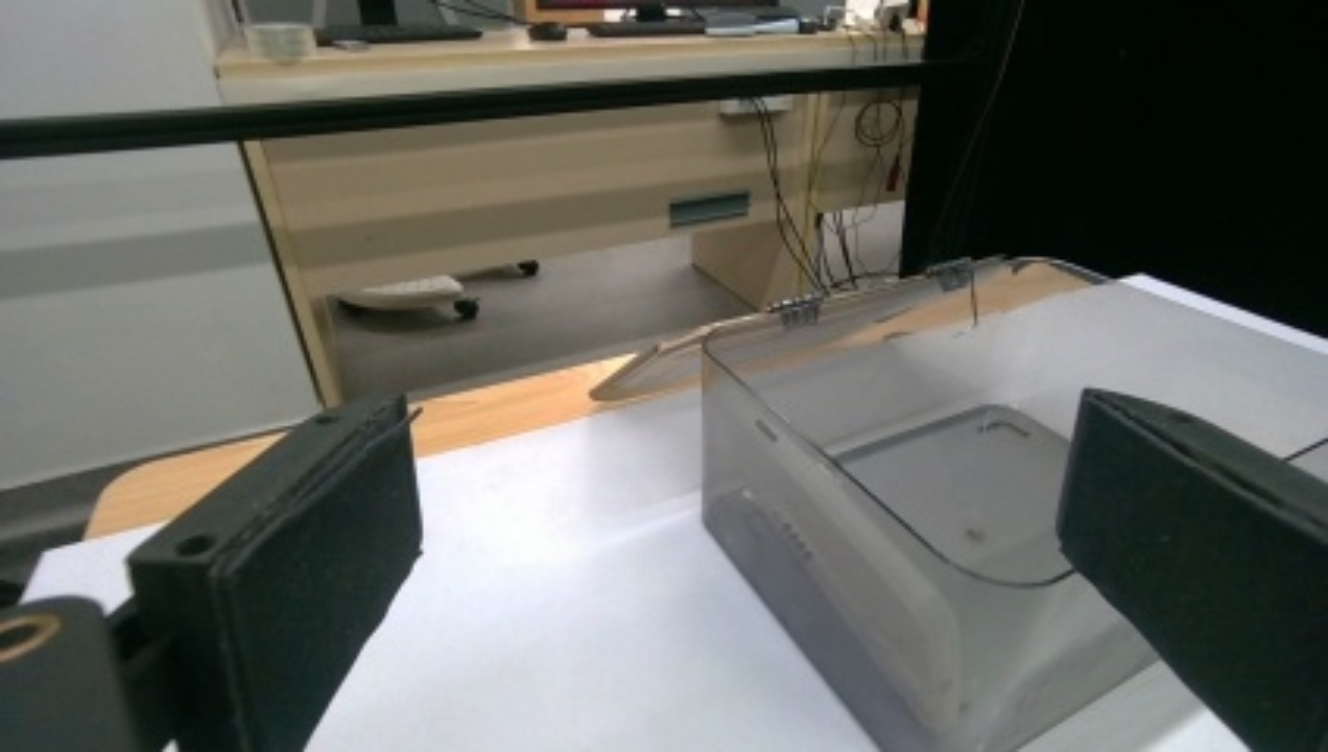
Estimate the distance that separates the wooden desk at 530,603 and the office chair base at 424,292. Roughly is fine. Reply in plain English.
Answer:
1697 millimetres or so.
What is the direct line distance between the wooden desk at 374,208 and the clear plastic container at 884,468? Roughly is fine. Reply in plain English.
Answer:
Looks like 1182 millimetres.
